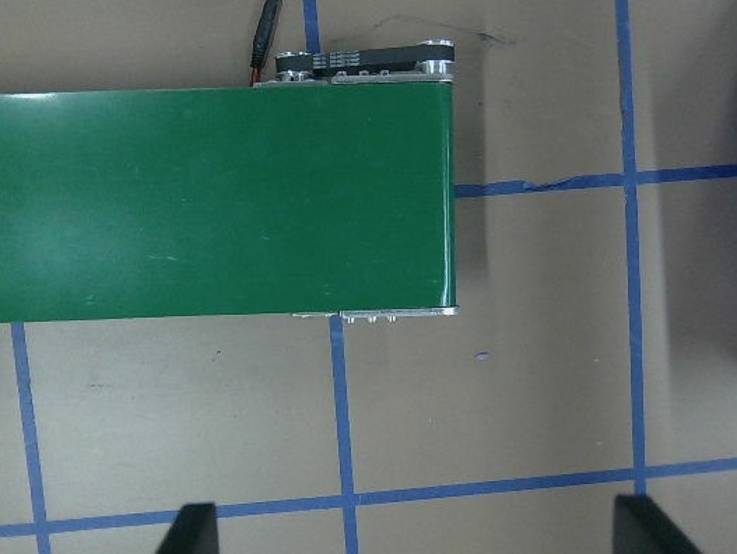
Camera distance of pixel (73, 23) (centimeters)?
47.4 cm
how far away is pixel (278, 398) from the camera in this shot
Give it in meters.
0.511 m
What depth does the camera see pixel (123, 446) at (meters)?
0.510 m
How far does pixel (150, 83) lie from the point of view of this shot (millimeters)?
480 mm
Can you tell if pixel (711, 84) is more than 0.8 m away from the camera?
no
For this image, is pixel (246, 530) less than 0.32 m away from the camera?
no
